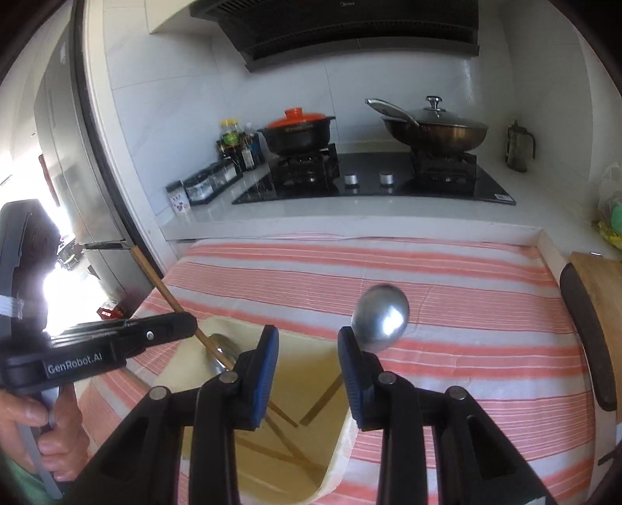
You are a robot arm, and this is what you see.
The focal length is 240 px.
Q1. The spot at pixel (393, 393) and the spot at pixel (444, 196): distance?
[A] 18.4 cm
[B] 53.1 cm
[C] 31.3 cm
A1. [B] 53.1 cm

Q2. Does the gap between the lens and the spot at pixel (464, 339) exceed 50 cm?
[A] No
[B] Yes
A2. [A] No

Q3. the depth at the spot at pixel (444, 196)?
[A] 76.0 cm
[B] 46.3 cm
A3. [B] 46.3 cm

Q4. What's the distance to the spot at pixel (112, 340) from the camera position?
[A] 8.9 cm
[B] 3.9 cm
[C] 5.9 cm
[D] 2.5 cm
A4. [A] 8.9 cm

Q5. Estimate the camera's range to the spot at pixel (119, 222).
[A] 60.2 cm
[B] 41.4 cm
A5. [A] 60.2 cm

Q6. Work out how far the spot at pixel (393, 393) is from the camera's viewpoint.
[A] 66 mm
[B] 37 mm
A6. [A] 66 mm

